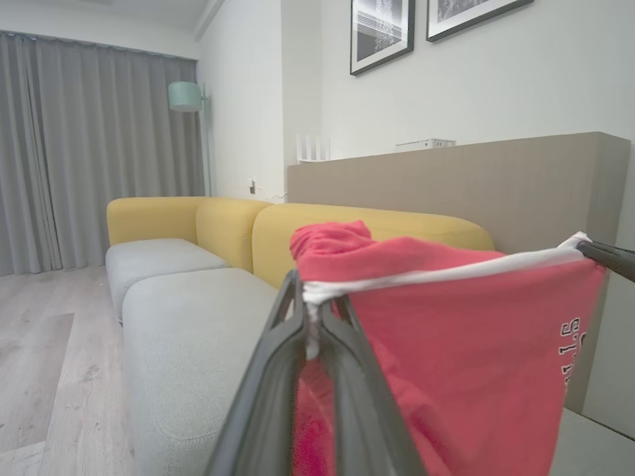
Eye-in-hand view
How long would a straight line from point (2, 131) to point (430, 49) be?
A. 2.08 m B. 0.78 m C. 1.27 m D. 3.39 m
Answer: D.
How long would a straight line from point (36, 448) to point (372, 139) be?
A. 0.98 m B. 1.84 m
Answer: B.
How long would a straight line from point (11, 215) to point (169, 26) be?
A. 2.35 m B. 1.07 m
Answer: A.
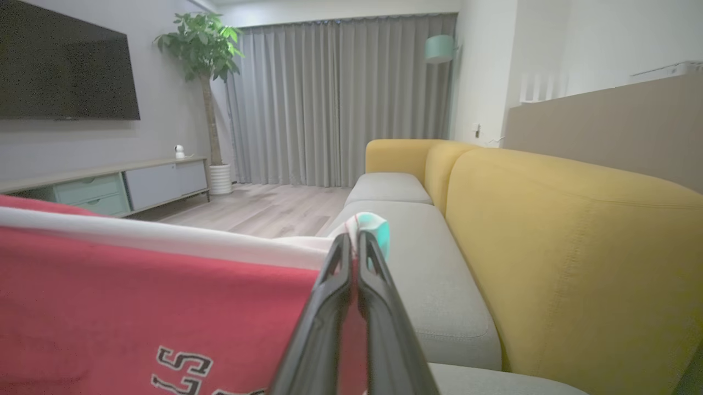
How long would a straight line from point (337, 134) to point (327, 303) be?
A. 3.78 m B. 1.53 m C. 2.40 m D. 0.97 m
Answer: A.
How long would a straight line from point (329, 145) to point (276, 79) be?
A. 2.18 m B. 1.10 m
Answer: B.
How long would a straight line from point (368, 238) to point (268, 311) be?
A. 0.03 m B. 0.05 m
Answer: B.
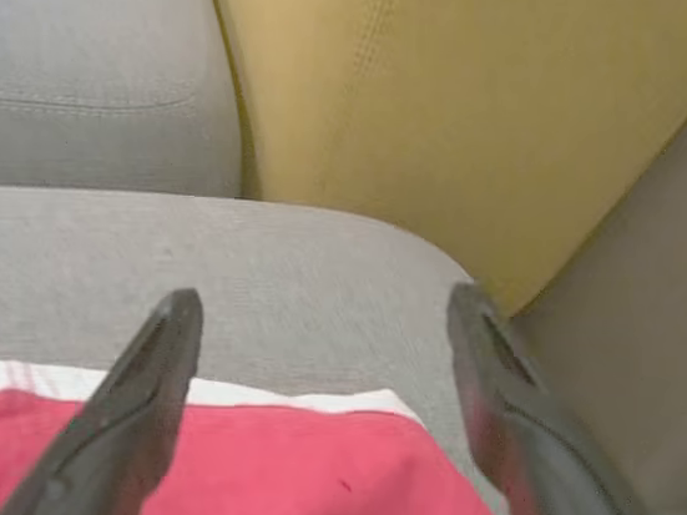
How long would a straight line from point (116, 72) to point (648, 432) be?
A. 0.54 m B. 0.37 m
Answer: A.
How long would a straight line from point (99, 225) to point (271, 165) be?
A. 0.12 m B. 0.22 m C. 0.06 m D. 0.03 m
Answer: B.
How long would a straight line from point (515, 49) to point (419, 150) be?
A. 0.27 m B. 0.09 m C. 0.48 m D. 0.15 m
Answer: B.
